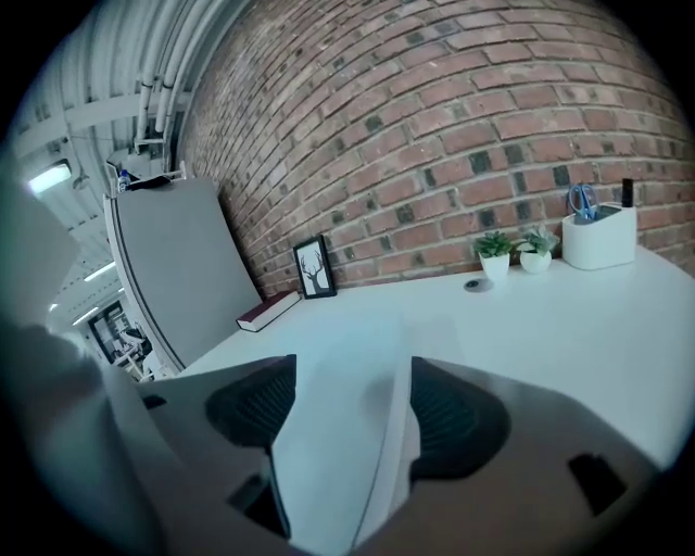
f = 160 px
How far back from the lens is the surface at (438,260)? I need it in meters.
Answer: 0.375 m
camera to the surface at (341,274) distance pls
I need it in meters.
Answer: 0.555 m
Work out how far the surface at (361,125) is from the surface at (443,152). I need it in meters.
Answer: 0.210 m
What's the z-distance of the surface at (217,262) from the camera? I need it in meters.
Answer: 0.669 m
